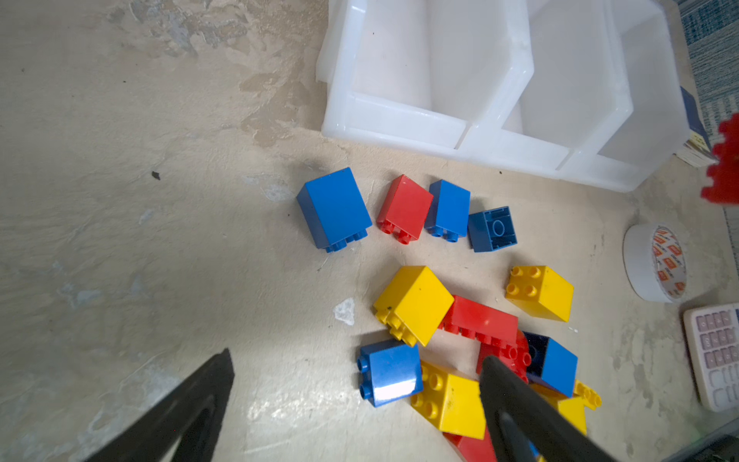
Would someone who claims the tape roll lies right of the image centre be mistaken?
no
If this photo were mirrored horizontally, which would appear on the right, the blue lego @ (x=390, y=372) or the tape roll?
the blue lego
If a portrait-mode effect kept the foreground crisp and blurred the background, which of the tape roll or the blue lego @ (x=390, y=372) would end up sharper?
the blue lego
With equal real widths, which would appear wider in the image: the blue lego @ (x=390, y=372) or the tape roll?
the blue lego
Reading the photo as a north-up map, which of the tape roll or the blue lego @ (x=390, y=372) would you reach first when walking in from its northern edge?
the tape roll
